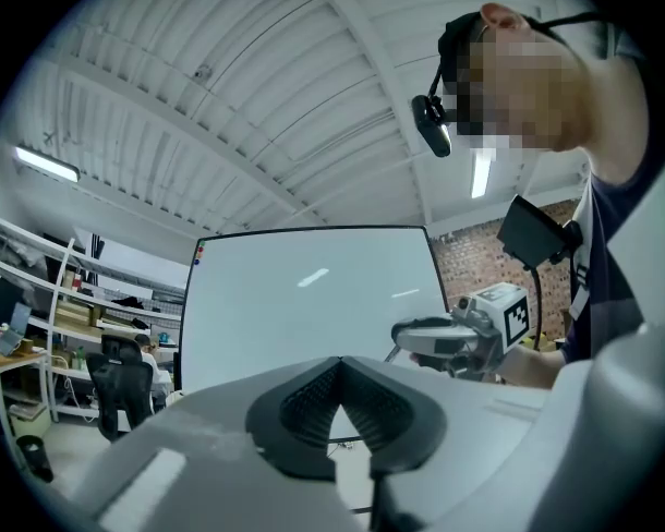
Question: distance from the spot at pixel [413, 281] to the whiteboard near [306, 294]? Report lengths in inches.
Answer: The straight-line distance between the spot at pixel [413, 281] and the whiteboard near [306, 294] is 17.4 in.

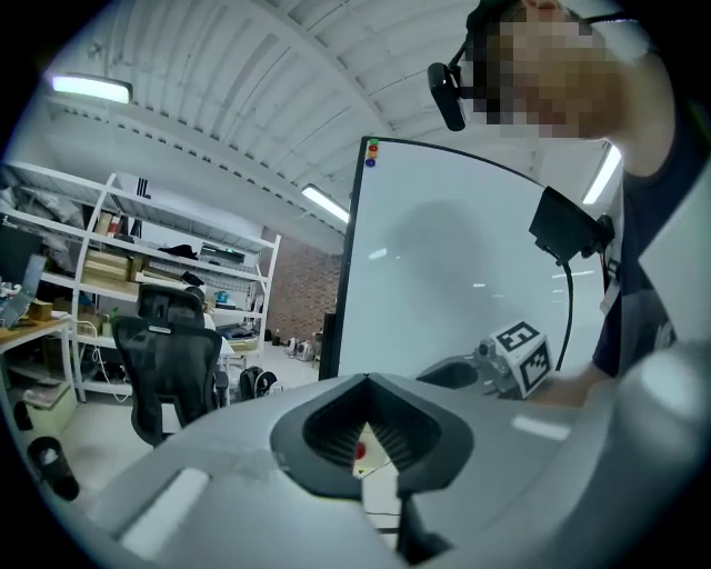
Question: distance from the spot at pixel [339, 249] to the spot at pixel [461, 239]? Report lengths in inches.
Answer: The straight-line distance between the spot at pixel [339, 249] and the spot at pixel [461, 239] is 130.4 in.

